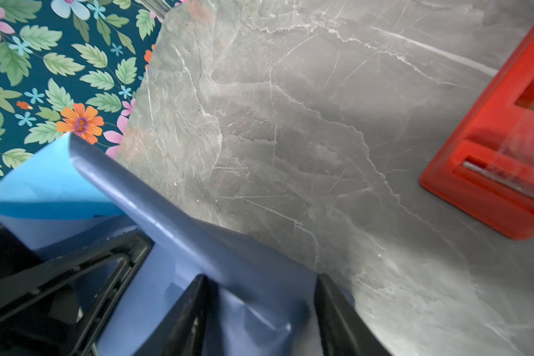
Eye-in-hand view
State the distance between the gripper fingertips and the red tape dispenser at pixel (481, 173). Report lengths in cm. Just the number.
11.8

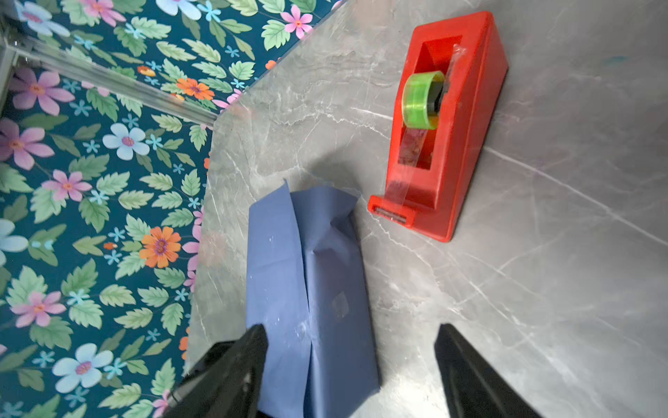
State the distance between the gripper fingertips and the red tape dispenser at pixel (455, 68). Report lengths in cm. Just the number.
16.5

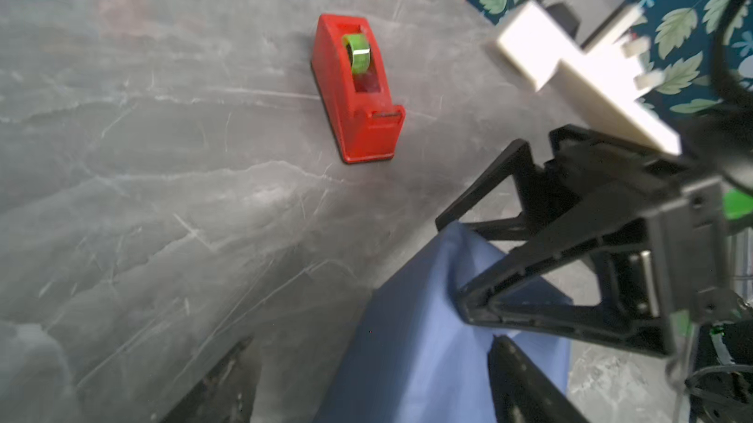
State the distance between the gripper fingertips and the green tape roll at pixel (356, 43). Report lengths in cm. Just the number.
29.3

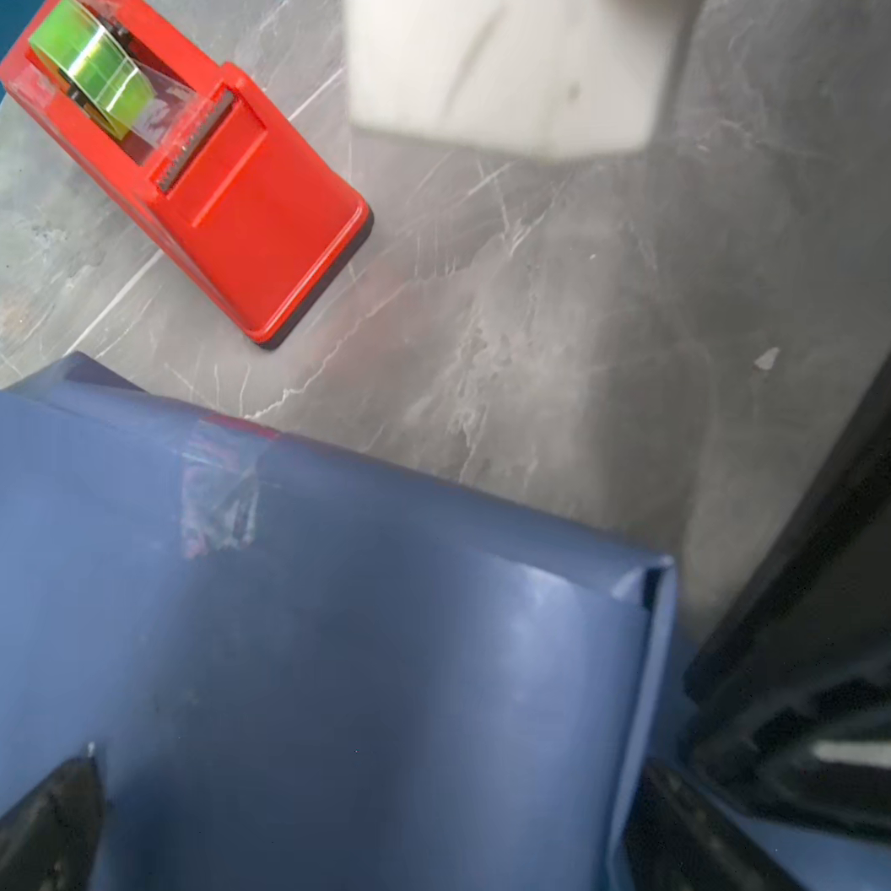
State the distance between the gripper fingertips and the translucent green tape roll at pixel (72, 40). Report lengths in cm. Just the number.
23.4

